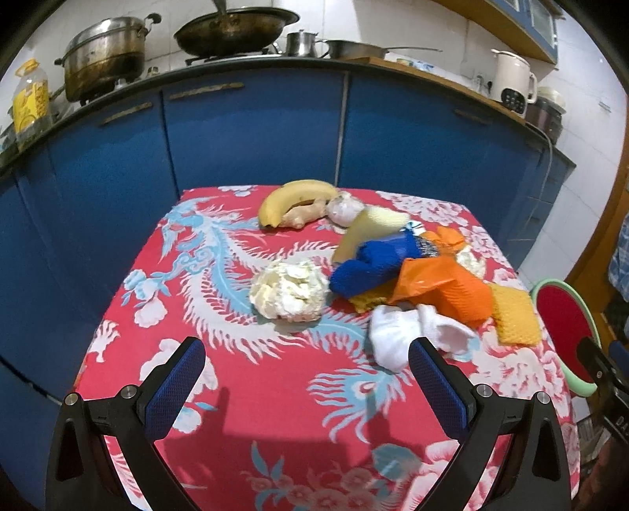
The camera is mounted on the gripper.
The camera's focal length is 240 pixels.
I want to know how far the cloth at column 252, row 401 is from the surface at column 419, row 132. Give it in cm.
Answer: They're about 62.9 cm apart.
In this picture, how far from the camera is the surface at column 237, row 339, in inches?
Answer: 7.9 in or so.
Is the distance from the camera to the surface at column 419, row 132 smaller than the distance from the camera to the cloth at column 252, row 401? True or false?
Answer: False
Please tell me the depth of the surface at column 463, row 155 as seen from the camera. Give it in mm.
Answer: About 537 mm from the camera.
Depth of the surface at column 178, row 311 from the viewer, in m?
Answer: 0.217 m.
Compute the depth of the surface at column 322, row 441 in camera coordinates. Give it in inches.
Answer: Somewhere near 5.6 in.
